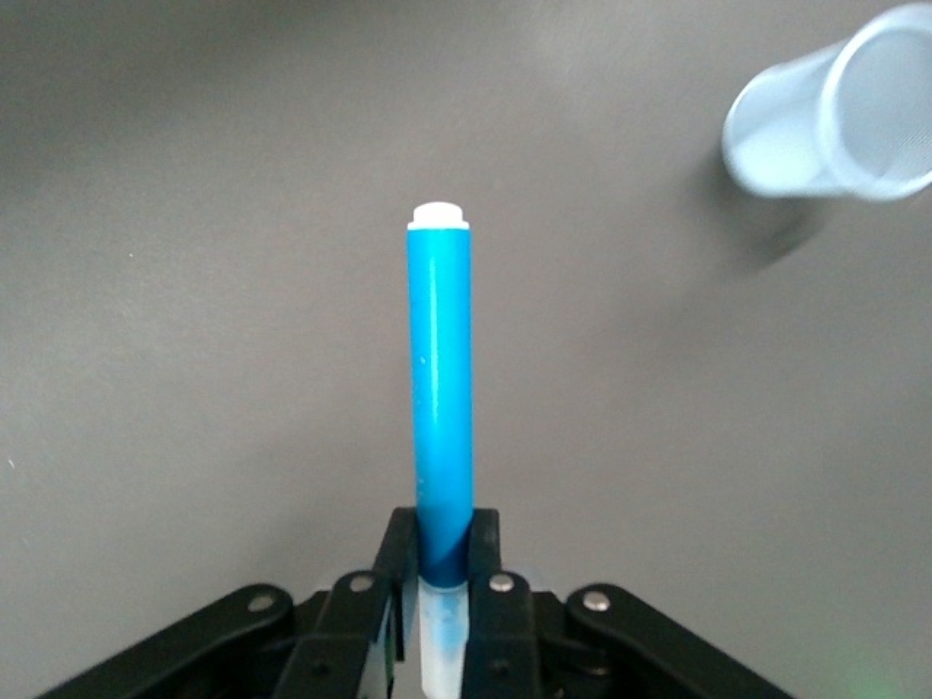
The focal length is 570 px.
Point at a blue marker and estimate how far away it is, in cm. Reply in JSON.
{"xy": [440, 395], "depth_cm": 13.8}
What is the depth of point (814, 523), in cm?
45.0
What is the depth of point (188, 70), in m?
0.34
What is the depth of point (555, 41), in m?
0.36
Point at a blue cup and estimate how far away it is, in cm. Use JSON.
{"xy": [838, 123], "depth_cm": 29.5}
